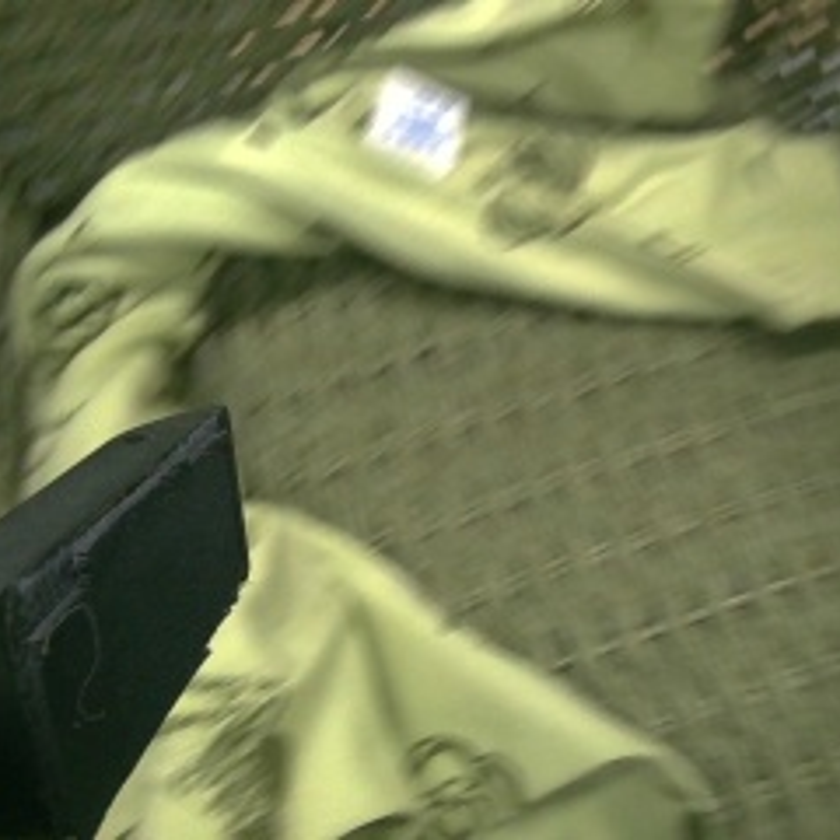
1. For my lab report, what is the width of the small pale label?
0.028 meters
